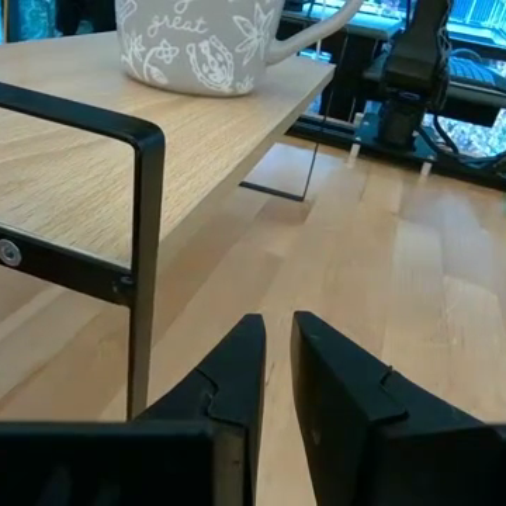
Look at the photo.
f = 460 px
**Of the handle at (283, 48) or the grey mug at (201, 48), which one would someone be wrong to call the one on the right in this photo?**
the grey mug

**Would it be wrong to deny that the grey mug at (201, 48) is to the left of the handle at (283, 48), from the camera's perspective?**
yes

